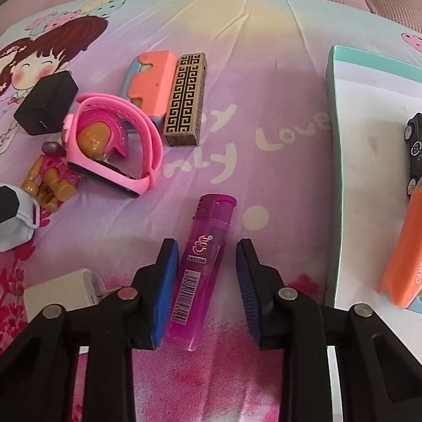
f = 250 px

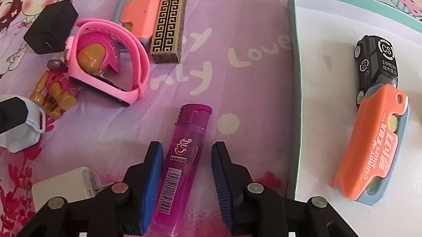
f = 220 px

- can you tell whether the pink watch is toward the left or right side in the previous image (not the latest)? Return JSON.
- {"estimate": "left"}
